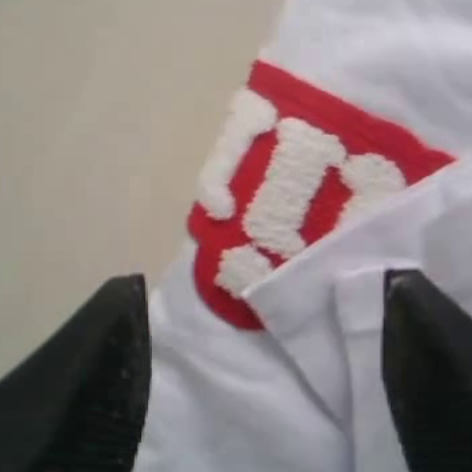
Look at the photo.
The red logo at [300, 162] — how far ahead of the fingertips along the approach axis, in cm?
10.2 cm more.
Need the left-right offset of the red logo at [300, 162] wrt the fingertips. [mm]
14 mm right, roughly.
